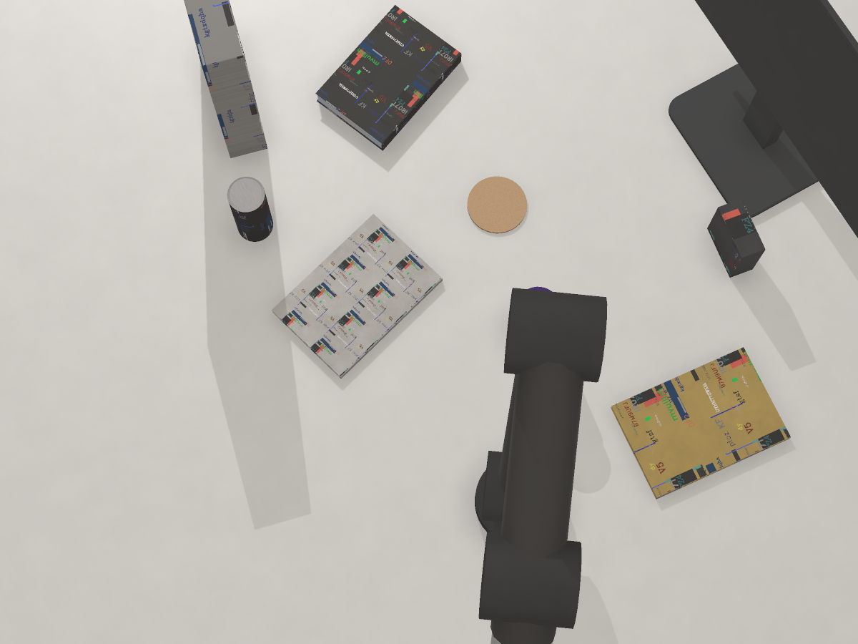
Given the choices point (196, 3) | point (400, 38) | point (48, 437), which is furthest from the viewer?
point (400, 38)

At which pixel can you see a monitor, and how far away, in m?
(789, 96), 2.122 m

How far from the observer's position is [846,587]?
2.148m

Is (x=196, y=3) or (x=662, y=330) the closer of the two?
(x=196, y=3)

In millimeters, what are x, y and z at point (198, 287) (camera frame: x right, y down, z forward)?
(-338, -51, 2268)

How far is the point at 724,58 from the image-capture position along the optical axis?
2375mm

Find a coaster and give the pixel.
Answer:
(497, 205)

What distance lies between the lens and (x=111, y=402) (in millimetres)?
2219

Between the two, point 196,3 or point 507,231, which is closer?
point 196,3

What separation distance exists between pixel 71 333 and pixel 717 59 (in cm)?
105.7

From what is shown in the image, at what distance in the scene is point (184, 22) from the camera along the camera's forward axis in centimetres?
238.9

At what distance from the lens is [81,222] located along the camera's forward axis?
2.296 meters

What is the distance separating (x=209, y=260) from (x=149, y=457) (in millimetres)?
304

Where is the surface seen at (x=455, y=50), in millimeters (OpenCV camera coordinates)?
(40, -411, 2347)

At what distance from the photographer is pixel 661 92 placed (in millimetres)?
2358

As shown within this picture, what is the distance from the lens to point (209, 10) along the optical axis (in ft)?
6.714

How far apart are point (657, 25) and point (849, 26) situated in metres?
0.297

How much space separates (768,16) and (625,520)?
0.717 m

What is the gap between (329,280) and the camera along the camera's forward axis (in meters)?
2.260
